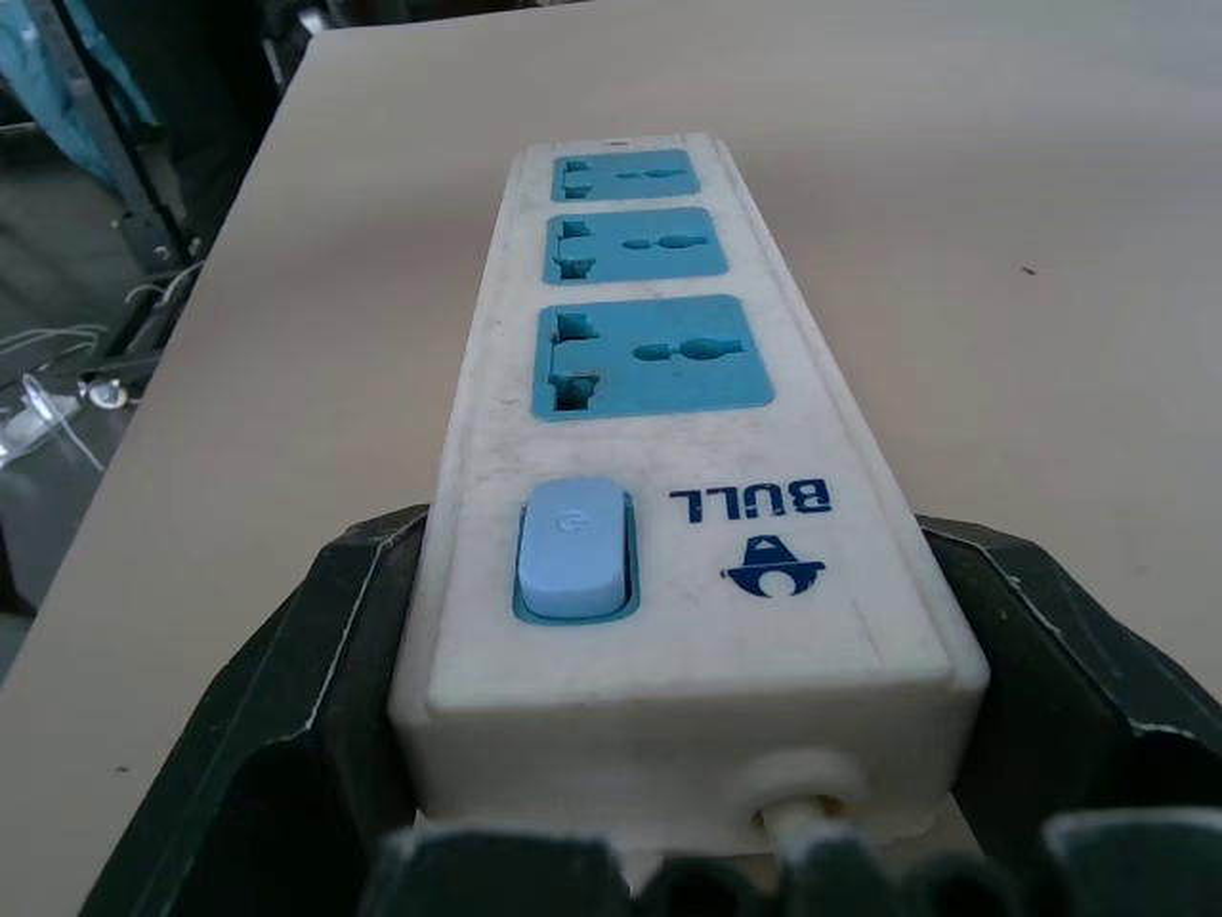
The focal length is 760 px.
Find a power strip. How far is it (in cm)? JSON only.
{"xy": [684, 625], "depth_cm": 7.2}
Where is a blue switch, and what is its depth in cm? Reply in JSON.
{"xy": [575, 549], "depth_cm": 7.5}
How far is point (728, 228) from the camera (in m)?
0.146
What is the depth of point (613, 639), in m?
0.071
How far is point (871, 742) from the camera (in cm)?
6.9
